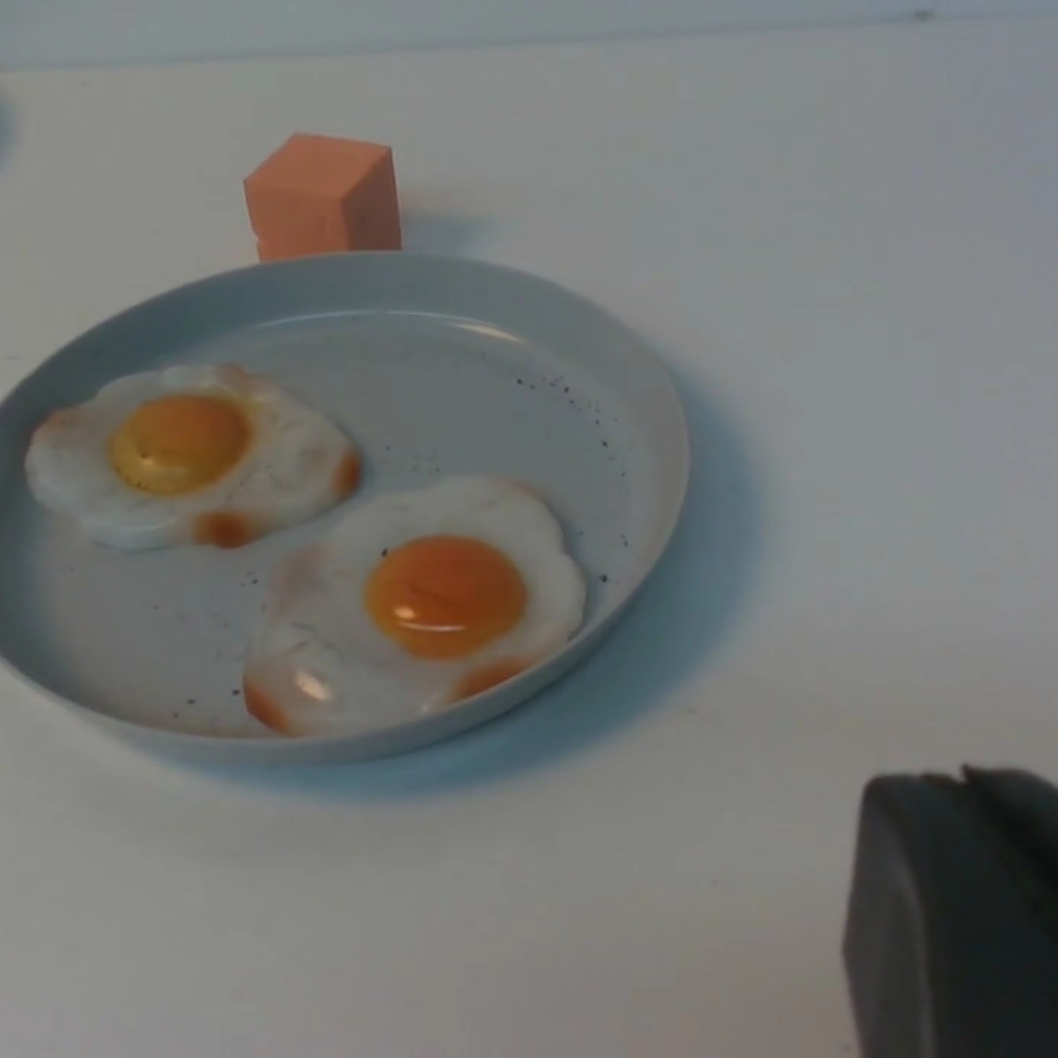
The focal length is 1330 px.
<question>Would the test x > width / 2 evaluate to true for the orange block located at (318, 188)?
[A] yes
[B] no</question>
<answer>[B] no</answer>
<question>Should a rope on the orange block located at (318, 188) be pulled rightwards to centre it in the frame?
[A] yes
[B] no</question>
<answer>[A] yes</answer>
